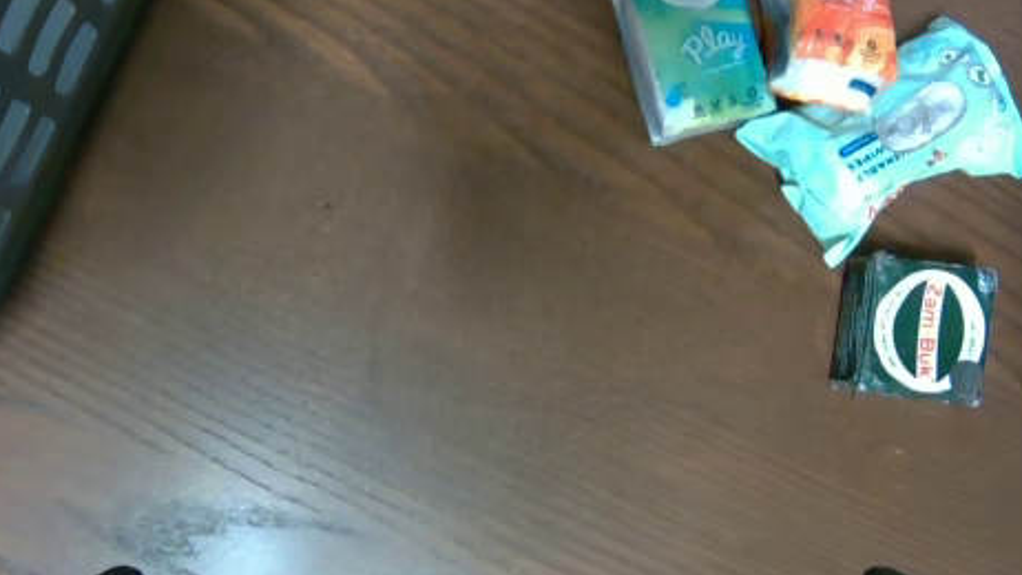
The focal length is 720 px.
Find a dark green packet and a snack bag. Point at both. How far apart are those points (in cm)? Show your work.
Dark green packet: at (914, 308), depth: about 32.2 cm
Snack bag: at (826, 5), depth: about 28.8 cm
Difference across the image: about 13.2 cm
Depth difference = 32.2 - 28.8 = 3.4 cm
Distance = sqrt(difference across the image^2 + depth difference^2) = sqrt(13.2^2 + 3.4^2) = 13.6 cm
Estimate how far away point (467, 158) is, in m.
0.318
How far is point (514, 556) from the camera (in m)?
0.327
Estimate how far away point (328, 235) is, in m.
0.313
